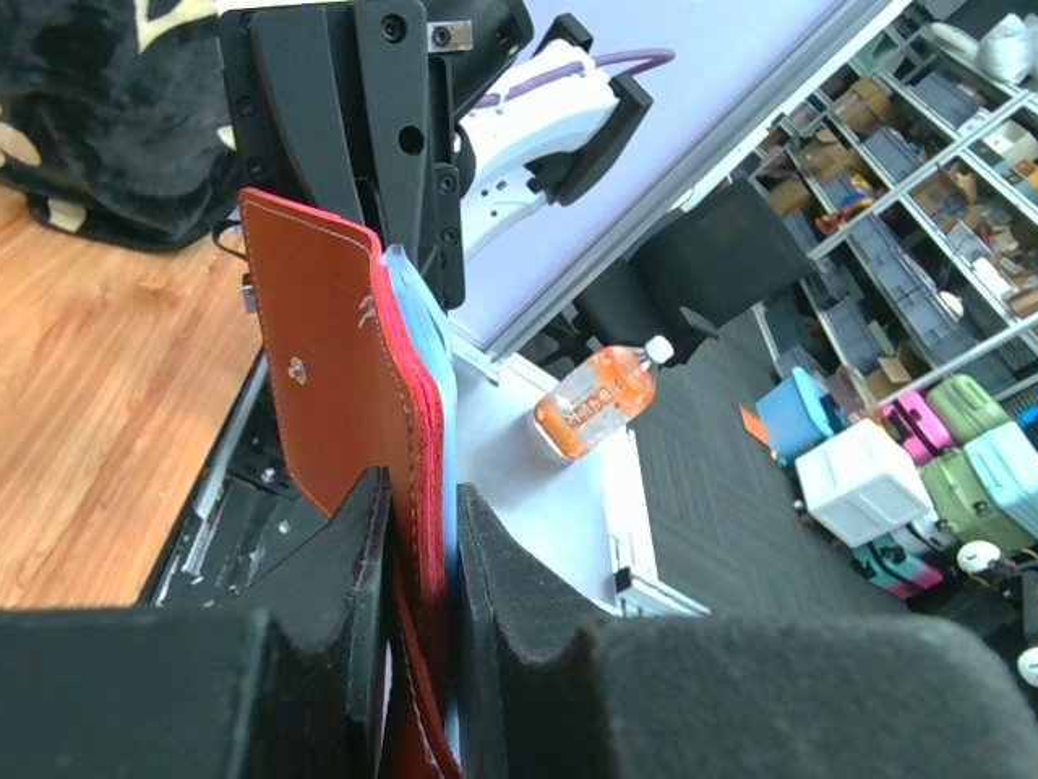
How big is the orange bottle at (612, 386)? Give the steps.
True size ≈ 20.3 cm
Edges: (545, 439), (668, 343)
Apparent size = sqrt((668 - 545)^2 + (439 - 343)^2) = 156 px
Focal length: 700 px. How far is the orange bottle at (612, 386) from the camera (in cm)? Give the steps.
Depth = focal length * true size / apparent size = 700 * 20.3 / 156 = 91.1 cm
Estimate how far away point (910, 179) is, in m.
4.601
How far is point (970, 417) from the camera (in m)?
3.565
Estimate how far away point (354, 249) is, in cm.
13.4
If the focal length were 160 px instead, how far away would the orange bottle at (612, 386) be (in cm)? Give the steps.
Depth = focal length * true size / apparent size = 160 * 20.3 / 156 = 20.8 cm
